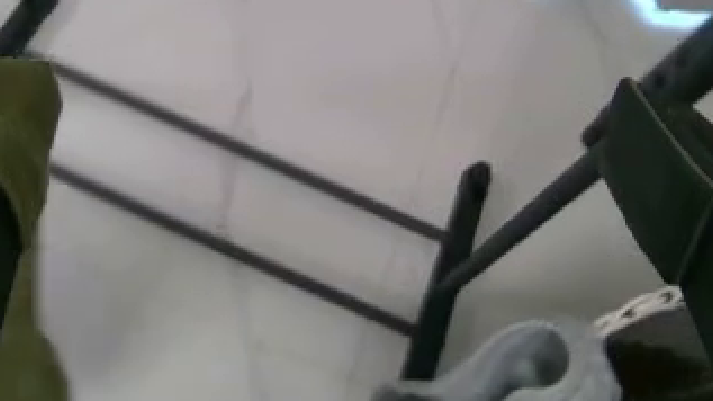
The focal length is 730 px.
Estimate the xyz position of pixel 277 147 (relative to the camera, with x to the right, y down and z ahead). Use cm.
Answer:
(-11.6, -7.8, 105.5)

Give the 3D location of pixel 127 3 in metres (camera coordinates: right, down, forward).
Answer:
(-0.360, -0.309, 1.088)

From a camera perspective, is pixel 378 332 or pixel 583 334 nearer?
pixel 583 334

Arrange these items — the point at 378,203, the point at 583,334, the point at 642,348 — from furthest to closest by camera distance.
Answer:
1. the point at 378,203
2. the point at 642,348
3. the point at 583,334

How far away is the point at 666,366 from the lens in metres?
0.914

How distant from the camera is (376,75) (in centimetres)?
114.1

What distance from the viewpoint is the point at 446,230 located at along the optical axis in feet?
3.470

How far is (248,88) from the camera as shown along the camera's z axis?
3.544 ft

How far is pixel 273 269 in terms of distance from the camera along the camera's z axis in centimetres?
98.6

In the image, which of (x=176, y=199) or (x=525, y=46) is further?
(x=525, y=46)

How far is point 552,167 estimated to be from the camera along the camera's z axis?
114.7cm

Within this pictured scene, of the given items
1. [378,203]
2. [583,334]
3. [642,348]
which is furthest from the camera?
[378,203]

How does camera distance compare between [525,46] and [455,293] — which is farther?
[525,46]

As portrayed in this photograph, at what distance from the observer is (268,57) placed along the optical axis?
3.637 ft

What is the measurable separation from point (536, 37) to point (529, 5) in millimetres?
63

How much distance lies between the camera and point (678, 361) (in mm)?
901

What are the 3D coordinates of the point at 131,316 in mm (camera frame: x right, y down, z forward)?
(-288, 147, 924)

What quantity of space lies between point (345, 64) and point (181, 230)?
14.67 inches

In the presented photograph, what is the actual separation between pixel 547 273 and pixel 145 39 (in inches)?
27.02

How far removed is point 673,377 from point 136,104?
2.556 ft

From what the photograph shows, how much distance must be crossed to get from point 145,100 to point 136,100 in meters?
0.014

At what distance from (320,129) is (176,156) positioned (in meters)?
0.217

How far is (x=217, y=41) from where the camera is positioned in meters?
1.098
